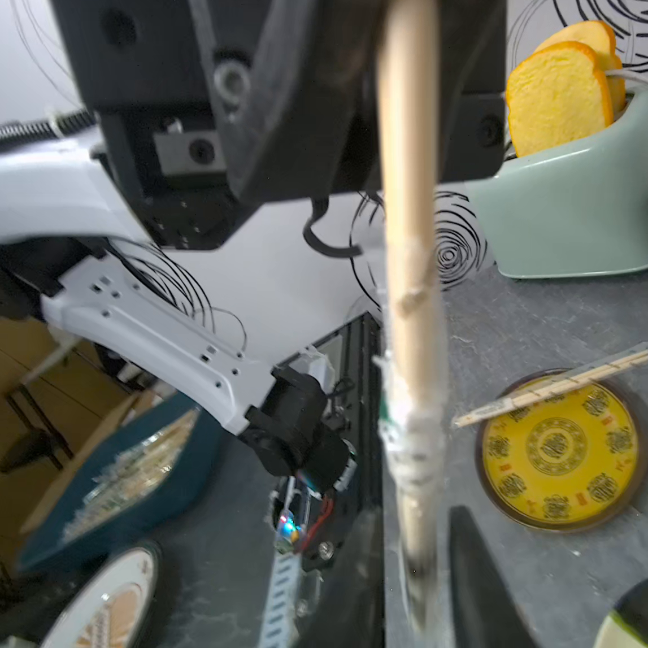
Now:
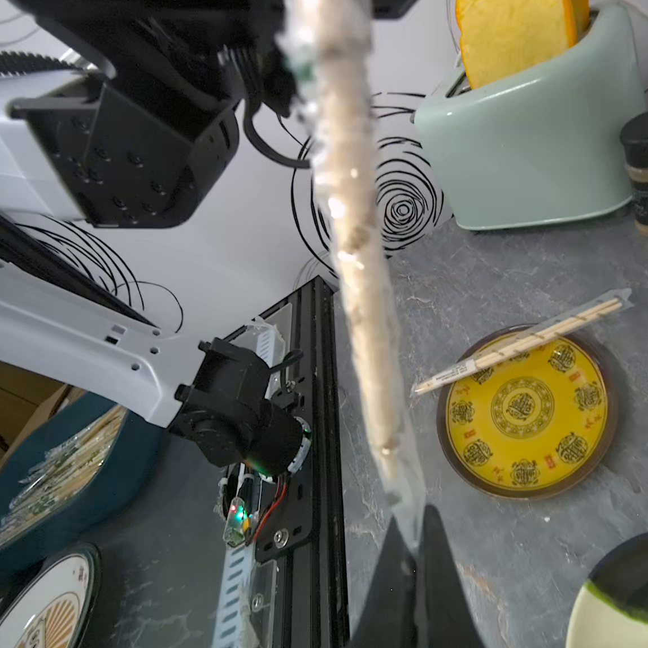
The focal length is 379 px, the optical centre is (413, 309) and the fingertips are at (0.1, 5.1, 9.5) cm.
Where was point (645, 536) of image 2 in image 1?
out of view
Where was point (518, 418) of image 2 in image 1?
[551, 456]
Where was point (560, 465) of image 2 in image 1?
[590, 502]
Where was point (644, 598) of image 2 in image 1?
out of view
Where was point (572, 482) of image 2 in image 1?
[601, 519]
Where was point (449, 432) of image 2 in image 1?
[485, 464]
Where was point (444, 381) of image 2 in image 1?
[483, 416]
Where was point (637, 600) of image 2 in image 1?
out of view
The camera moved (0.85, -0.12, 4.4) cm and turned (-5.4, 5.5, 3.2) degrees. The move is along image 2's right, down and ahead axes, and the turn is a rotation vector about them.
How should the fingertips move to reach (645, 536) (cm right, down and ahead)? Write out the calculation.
Match in image 1: out of view, so can't triangulate
Depth: about 22.4 cm
Right of the camera: about 13.8 cm
Down from the camera: about 12.6 cm
Offset = (right, down, depth) - fingertips = (13.8, 12.6, 22.4) - (0.1, 5.1, 9.5) = (13.7, 7.5, 12.9) cm
If I closed now, would that point be between the fingertips? no
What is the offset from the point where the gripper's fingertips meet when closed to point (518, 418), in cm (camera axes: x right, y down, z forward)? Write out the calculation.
Match in image 1: (551, 456)
Lens distortion: small, but non-square pixels can throw off triangulation
Depth: about 32.5 cm
Right of the camera: about 9.0 cm
Down from the camera: about 8.8 cm
Offset = (right, down, depth) - fingertips = (9.0, 8.8, 32.5) - (0.1, 5.1, 9.5) = (8.9, 3.7, 23.0) cm
If I closed now, would that point be between the fingertips? no
